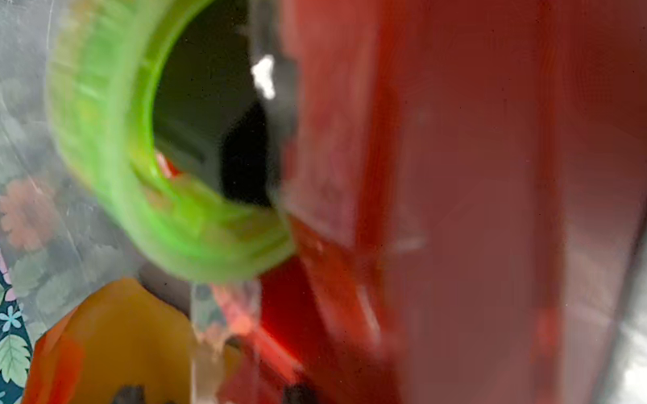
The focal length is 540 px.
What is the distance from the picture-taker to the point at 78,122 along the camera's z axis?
0.178 ft

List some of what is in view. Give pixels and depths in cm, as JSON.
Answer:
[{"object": "green roll", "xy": [155, 114], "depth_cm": 5.3}]

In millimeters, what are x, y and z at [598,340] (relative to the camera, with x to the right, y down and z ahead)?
(43, 20, 105)

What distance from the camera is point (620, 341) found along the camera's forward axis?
0.379 ft

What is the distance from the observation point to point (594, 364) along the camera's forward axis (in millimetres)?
111

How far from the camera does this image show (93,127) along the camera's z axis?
0.053 meters

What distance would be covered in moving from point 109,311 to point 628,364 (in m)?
0.227

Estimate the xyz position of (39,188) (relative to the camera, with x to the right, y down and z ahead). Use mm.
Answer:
(-222, -8, 396)

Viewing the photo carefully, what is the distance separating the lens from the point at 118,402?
0.092 m

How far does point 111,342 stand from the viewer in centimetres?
26.4

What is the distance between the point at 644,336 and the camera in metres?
0.112

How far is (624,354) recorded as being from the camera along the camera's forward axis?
116 millimetres
